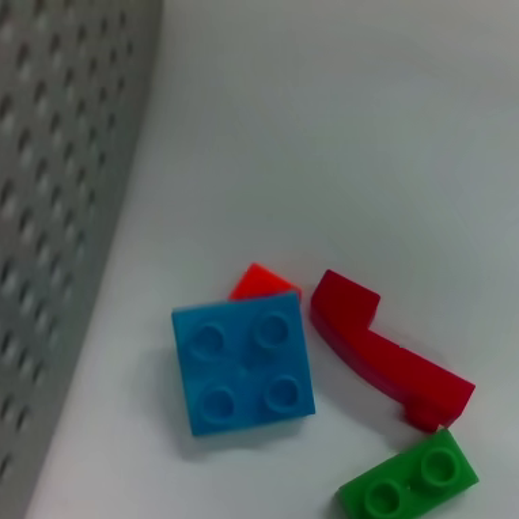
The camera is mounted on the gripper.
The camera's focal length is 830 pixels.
Query: Judging by the image, how wide do you think the blue block is?
Result: ~3.0 centimetres
Query: At what distance from the camera does the blue block appear?
Result: ~19.8 centimetres
